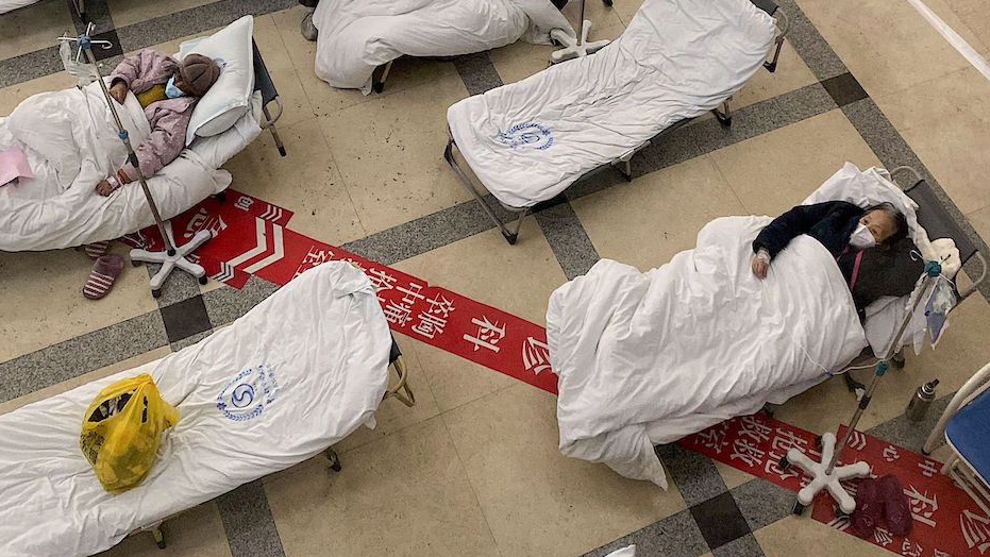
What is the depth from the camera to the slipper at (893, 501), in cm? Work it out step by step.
Edge pixels: (889, 474), (899, 536)
Physical span across the view ≈ 26.0 cm
Span in pixels = sqrt((899 - 889)^2 + (536 - 474)^2) = 63 px
Focal length ≈ 1180 px
Distance from the camera = focal length * physical span / span in pixels = 1180 * 26.0 / 63 = 487.0 cm
